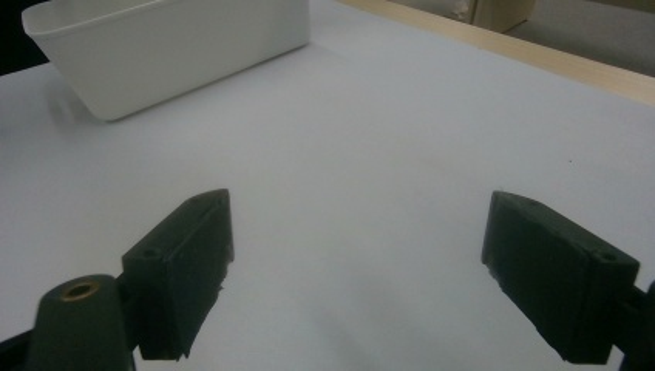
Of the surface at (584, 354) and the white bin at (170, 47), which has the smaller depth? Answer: The surface at (584, 354)
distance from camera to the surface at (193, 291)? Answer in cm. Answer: About 7.3 centimetres
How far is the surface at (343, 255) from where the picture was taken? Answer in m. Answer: About 0.214 metres
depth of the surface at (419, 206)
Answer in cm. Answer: About 23.5 centimetres
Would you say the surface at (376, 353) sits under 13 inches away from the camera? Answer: Yes
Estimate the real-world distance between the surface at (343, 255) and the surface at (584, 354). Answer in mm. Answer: About 152 millimetres
